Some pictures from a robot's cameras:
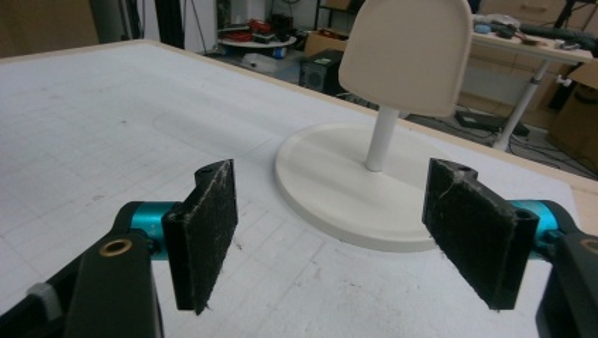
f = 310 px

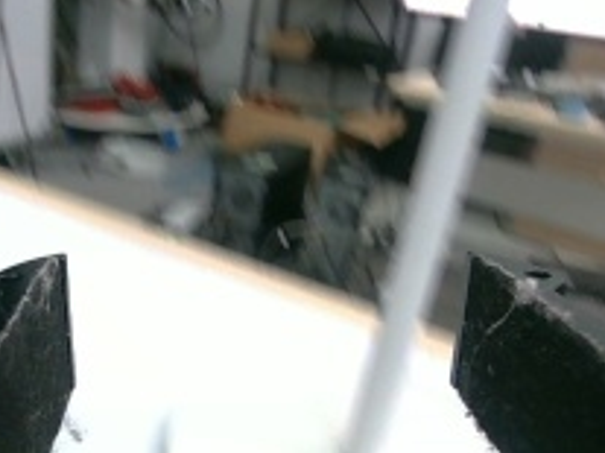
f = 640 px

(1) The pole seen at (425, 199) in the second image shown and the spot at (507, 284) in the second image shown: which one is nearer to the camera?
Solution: the spot at (507, 284) in the second image shown
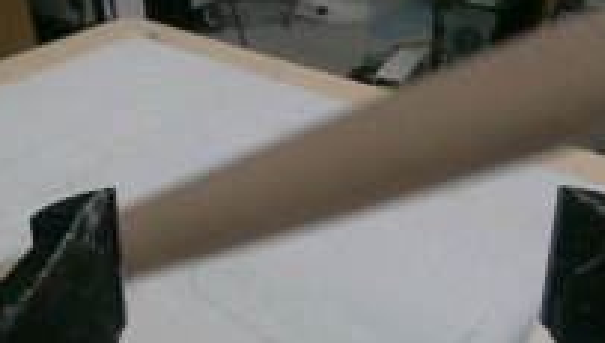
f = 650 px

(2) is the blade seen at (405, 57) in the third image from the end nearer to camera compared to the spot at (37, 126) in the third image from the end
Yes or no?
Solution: yes
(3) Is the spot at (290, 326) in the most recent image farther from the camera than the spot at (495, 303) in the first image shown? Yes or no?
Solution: yes
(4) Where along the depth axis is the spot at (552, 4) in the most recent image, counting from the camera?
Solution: around 2094 mm
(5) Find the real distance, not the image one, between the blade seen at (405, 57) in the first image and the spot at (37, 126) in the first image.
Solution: around 403 mm
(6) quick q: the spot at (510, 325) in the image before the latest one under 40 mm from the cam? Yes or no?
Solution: no
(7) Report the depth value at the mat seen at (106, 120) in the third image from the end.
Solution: around 375 mm
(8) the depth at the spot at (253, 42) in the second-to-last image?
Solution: around 3315 mm
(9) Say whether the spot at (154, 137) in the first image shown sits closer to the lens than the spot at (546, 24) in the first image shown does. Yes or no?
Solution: yes
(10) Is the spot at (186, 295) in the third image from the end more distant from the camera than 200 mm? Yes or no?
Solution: no
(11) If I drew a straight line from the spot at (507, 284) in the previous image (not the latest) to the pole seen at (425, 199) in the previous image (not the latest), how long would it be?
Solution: around 187 mm
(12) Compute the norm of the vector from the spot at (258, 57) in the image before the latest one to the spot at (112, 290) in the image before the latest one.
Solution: around 2909 mm
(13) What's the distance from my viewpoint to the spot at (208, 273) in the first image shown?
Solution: around 75 mm
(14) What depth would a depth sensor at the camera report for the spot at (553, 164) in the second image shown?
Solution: around 2259 mm
